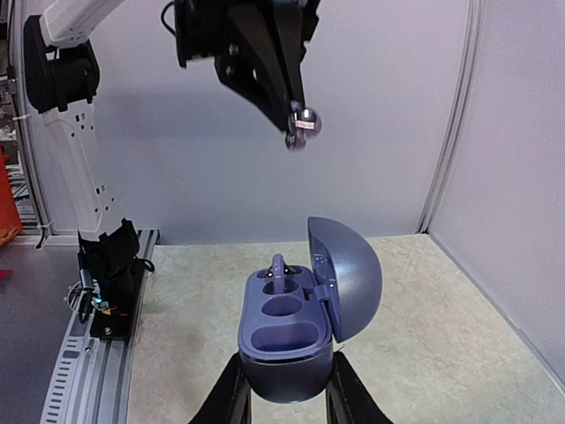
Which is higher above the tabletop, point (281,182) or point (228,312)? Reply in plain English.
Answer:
It's point (281,182).
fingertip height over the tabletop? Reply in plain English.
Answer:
The tips are 11.8 inches up.
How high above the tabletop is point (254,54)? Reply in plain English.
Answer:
It's 15.4 inches up.
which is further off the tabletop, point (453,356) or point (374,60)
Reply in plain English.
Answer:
Point (374,60) is higher.
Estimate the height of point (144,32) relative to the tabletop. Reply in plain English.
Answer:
Its height is 17.3 inches.
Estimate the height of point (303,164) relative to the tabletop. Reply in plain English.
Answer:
Its height is 6.6 inches.
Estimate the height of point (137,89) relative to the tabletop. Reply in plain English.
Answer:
It's 12.8 inches up.
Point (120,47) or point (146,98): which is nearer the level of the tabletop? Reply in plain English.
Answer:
It's point (146,98).
